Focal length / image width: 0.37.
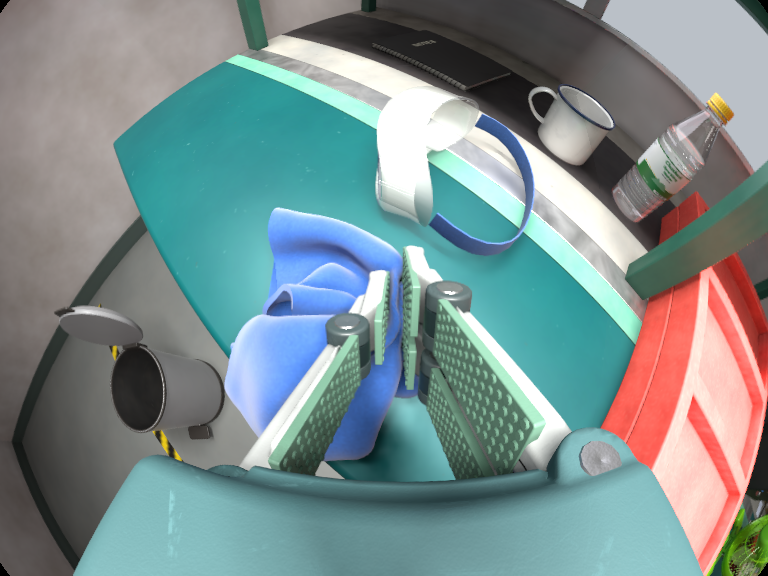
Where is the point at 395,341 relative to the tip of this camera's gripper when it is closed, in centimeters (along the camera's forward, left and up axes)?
(0.0, 0.0, -2.5)

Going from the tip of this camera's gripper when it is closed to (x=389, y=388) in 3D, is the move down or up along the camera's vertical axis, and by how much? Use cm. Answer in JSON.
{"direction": "down", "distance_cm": 5.1}

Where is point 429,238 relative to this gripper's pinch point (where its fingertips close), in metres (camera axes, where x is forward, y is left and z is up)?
(0.072, -0.033, 0.053)

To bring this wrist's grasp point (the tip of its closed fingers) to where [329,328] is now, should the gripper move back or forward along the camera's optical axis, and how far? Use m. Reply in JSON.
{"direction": "back", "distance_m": 0.056}

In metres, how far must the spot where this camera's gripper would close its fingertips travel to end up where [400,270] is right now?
0.026

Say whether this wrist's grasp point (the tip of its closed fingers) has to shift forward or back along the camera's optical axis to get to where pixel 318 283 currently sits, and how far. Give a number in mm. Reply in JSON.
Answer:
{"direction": "forward", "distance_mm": 22}

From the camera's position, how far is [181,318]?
946 millimetres

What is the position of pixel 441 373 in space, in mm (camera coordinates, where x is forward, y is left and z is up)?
(119, -25, -37)

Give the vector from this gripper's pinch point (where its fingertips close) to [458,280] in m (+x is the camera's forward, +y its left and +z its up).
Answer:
(0.060, -0.056, 0.015)

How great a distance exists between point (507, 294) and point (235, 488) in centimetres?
24.0

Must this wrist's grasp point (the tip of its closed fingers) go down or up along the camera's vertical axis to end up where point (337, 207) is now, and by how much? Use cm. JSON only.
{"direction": "up", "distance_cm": 8.4}

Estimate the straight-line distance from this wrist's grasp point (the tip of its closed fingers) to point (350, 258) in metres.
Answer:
0.061

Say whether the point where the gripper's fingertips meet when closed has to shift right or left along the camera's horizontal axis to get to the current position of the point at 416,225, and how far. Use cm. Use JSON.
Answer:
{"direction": "right", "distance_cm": 2.2}

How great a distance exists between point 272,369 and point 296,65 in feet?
1.536

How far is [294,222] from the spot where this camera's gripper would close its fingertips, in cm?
9.8

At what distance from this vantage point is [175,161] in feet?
0.907

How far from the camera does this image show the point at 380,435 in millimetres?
191

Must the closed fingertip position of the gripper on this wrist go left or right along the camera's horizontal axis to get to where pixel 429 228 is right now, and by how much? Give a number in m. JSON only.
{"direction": "right", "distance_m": 0.034}

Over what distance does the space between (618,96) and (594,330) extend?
0.483 m

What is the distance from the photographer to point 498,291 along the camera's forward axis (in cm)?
23.3
